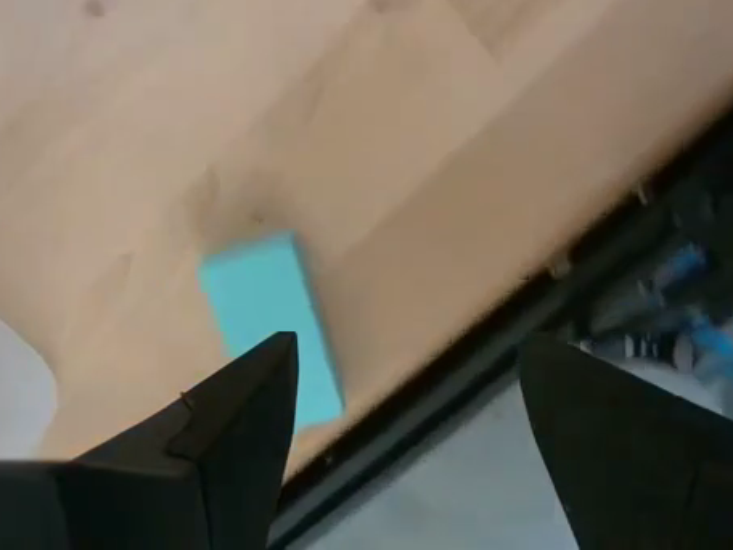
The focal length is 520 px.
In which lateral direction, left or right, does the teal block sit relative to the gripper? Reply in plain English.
Confirmed: left.
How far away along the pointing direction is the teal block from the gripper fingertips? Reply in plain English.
5.9cm in the pointing direction.
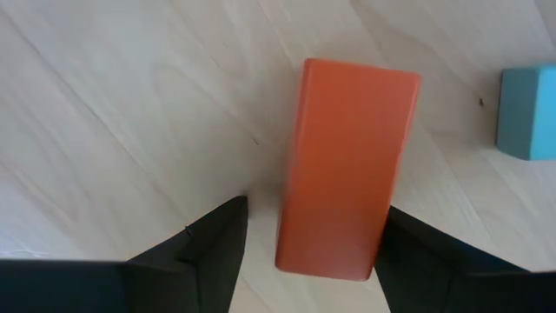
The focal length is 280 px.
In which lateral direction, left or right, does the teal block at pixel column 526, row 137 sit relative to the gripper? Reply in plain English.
Confirmed: right.
